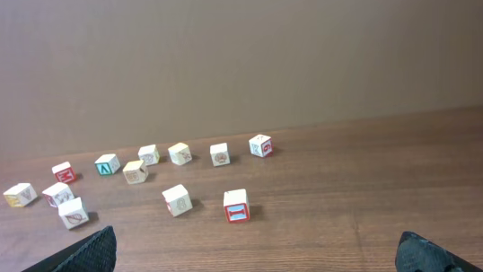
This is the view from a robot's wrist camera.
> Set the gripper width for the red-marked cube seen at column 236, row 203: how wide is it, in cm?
3 centimeters.
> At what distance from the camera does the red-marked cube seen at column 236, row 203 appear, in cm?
37 centimeters.
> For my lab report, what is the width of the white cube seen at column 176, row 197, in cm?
3 centimeters.
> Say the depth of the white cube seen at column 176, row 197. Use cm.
41 centimeters.
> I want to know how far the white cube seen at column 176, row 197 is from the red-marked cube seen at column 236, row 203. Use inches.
4 inches.
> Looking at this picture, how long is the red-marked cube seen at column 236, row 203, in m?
0.04 meters.
